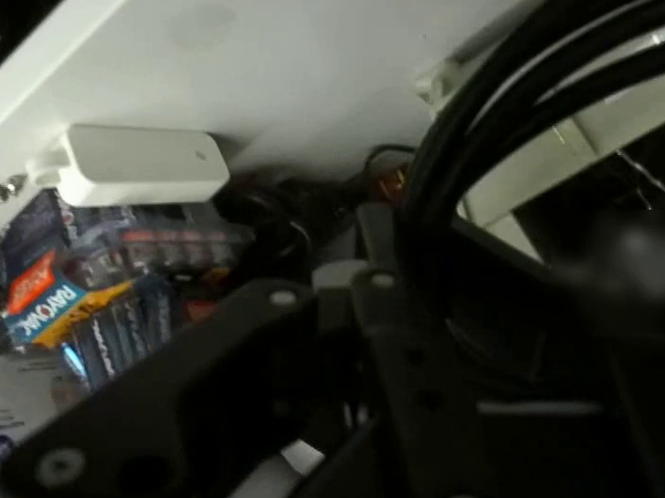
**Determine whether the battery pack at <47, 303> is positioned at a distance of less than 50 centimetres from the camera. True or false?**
True.

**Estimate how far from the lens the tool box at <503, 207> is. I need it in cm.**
That's 27.4 centimetres.

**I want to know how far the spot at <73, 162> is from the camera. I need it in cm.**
About 23.8 centimetres.

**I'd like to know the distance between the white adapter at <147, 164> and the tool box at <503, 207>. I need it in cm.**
~14.0 centimetres

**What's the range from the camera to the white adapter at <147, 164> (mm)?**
Close to 261 millimetres.

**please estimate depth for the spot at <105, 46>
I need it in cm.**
About 21.6 centimetres from the camera.

